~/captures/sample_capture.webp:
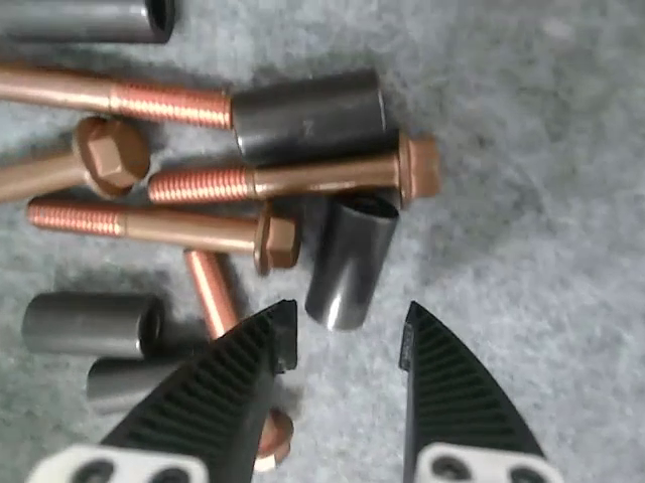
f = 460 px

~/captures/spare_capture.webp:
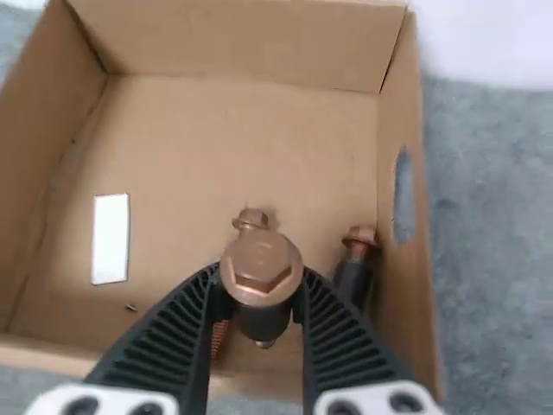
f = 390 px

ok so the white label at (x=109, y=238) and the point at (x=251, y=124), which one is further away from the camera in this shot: point at (x=251, y=124)
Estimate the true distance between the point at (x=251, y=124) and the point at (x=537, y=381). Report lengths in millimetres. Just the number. 210
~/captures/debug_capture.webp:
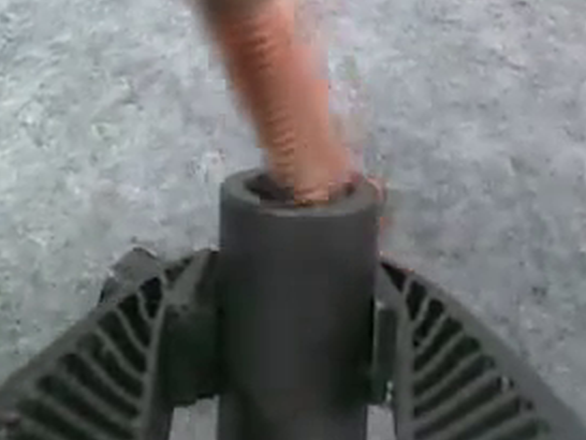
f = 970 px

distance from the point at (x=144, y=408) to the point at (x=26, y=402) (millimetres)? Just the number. 11
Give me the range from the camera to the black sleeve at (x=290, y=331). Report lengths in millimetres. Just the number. 117
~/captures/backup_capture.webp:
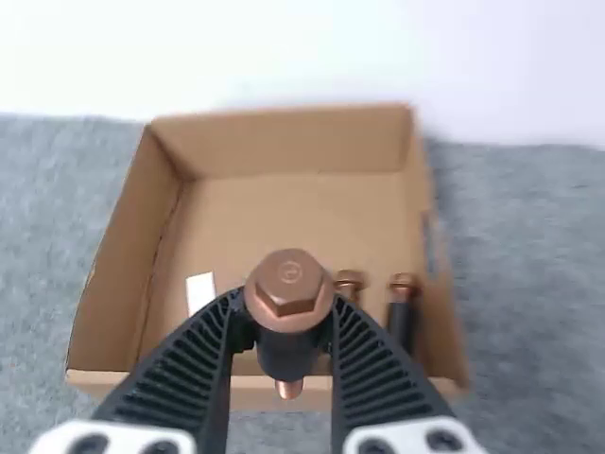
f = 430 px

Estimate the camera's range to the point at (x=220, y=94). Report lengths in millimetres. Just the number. 371
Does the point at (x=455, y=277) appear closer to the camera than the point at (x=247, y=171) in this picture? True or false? True.
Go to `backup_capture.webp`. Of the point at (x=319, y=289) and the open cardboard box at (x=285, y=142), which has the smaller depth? point at (x=319, y=289)
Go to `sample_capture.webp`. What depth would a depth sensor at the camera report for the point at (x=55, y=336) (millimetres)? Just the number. 137
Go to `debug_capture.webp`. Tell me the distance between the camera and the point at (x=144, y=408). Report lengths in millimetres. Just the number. 101
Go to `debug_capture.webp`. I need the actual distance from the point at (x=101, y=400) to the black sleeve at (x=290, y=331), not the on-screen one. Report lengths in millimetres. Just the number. 25
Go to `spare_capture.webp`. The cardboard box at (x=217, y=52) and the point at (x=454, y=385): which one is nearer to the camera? point at (x=454, y=385)
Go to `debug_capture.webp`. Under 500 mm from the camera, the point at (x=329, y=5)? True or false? True.
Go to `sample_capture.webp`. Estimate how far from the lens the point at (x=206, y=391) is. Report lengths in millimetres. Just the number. 95
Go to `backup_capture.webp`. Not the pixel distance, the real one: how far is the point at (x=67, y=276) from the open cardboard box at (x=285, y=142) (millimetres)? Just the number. 192
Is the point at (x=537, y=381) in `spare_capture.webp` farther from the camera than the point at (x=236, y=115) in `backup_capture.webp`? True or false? False.
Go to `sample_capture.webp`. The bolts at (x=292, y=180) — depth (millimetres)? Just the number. 120
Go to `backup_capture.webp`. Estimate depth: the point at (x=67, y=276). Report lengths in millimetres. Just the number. 322
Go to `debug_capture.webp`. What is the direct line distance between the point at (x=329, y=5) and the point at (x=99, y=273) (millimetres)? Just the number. 108
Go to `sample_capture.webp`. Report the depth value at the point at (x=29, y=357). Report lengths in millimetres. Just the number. 156
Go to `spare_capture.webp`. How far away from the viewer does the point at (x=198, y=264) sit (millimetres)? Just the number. 215
